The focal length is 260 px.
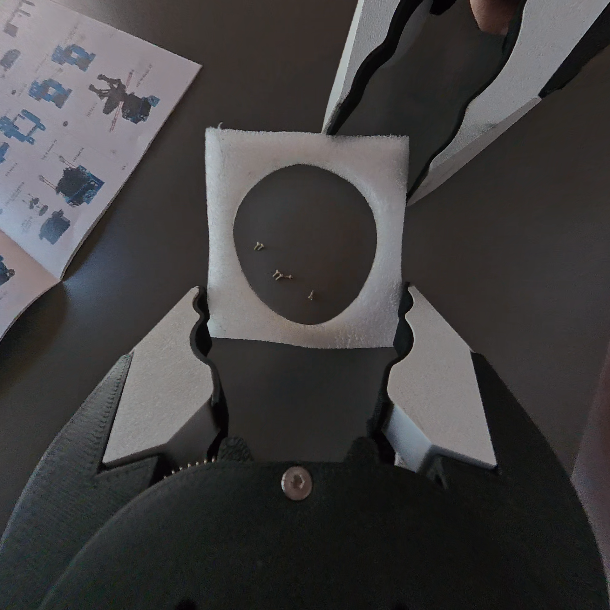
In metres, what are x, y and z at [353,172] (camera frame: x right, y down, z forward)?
(0.029, -0.078, 0.150)

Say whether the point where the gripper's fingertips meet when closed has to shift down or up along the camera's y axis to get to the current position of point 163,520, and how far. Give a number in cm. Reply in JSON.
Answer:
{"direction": "down", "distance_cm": 5.3}

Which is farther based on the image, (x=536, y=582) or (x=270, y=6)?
(x=270, y=6)

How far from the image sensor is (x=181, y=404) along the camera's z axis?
0.070 meters

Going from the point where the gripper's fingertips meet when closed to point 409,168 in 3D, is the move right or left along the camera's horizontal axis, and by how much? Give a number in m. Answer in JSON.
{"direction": "right", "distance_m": 0.067}

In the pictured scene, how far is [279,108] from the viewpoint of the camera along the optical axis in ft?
0.618

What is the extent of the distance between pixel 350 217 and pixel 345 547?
0.523ft

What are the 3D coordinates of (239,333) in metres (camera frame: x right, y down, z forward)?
(-0.037, 0.016, 0.144)

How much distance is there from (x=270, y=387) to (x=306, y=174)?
14.5 cm

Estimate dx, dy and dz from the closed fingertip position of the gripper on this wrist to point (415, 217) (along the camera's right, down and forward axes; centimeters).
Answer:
(6.9, -4.0, 0.6)

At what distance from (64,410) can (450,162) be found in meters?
0.298

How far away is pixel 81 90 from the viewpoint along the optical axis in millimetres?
231

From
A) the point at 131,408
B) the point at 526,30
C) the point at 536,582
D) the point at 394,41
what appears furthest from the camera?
the point at 394,41

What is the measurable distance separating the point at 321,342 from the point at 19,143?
334mm

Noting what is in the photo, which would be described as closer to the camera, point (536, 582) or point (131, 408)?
point (536, 582)

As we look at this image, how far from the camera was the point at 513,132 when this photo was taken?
0.154m

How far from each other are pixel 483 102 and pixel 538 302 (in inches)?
4.08

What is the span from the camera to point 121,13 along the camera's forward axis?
23.5 centimetres

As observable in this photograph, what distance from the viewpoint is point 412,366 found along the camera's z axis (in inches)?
3.16

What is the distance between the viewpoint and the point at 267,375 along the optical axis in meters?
0.163

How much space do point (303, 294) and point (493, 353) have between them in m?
0.112

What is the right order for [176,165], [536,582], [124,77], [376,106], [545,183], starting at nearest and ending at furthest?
[536,582] → [545,183] → [376,106] → [176,165] → [124,77]

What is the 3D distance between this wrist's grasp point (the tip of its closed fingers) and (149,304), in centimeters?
11.9

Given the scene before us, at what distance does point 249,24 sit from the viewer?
0.204 metres

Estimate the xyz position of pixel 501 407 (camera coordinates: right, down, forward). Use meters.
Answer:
(0.052, 0.027, 0.068)

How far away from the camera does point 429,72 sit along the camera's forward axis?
169 millimetres

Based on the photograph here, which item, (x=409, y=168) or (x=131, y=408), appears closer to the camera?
(x=131, y=408)
